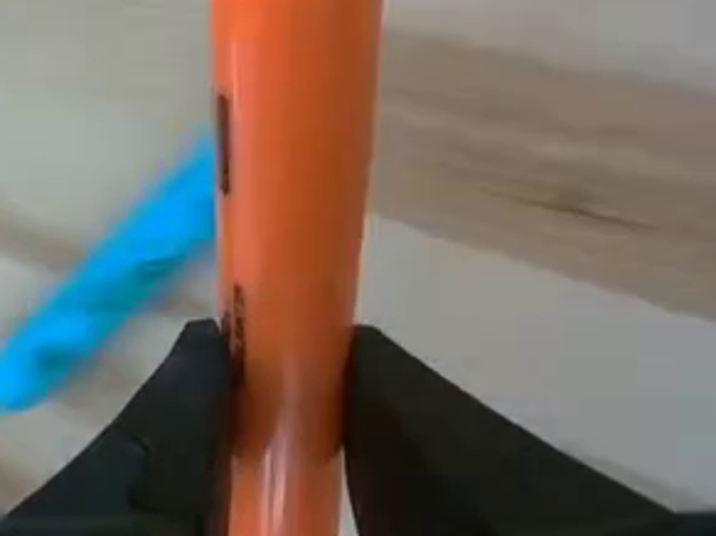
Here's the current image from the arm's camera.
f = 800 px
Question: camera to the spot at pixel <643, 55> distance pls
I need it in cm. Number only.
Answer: 14.4

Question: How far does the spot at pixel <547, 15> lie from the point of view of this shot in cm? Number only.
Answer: 14.5

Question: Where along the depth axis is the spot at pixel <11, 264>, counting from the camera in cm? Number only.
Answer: 20.5

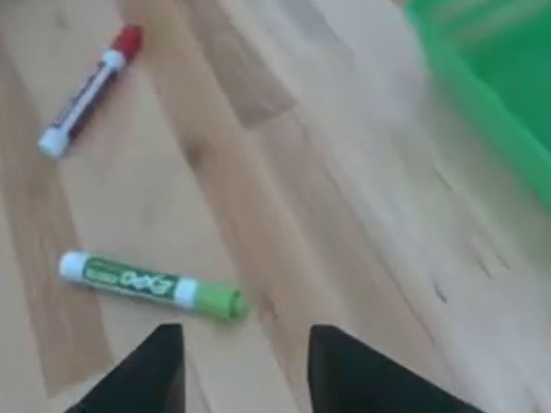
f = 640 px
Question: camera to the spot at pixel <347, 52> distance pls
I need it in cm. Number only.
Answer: 44.7

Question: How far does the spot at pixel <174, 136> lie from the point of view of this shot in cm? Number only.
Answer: 44.0

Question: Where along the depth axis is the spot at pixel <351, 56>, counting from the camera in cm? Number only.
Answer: 44.4

